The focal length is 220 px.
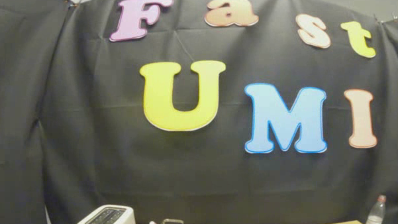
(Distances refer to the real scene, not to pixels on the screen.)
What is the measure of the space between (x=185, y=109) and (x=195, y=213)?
18.34 inches

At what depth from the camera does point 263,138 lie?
2.552 feet

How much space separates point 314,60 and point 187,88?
1.888ft

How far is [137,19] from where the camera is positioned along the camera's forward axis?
34.66 inches

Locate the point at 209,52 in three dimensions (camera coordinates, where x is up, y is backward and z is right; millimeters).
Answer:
(280, -840, 41)

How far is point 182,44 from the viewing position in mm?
850

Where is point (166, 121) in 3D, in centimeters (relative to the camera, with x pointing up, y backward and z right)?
(-3.9, -79.5, -12.2)

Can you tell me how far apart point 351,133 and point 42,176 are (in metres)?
1.442

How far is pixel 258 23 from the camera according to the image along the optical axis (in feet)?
2.829

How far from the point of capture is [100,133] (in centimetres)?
79.7

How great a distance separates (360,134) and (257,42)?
25.91 inches

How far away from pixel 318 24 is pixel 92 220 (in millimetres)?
1309

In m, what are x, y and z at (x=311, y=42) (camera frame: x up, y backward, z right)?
(0.398, -0.844, 0.502)

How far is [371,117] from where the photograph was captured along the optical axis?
784 millimetres

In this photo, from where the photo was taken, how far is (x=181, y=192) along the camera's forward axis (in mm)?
755

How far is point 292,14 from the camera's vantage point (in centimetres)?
87.3

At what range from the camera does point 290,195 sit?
739mm

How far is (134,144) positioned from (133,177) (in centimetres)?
14.9
